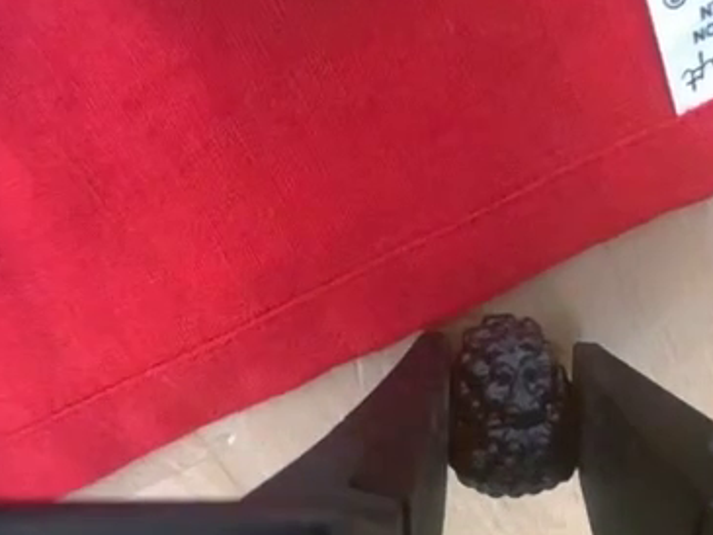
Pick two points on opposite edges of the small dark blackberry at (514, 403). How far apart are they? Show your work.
Actual size ~ 2.8 cm
Edge pixels: (514, 315), (514, 496)
Size in pixels = 496 - 315 = 181 px
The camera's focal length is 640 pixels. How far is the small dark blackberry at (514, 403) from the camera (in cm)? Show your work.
Distance = focal length * actual size / size in pixels = 640 * 2.8 / 181 = 9.9 cm
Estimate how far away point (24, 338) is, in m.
0.095
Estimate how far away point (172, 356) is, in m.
0.099
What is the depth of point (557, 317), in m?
0.106
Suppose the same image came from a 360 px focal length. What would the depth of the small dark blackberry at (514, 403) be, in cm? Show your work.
Distance = focal length * actual size / size in pixels = 360 * 2.8 / 181 = 5.6 cm
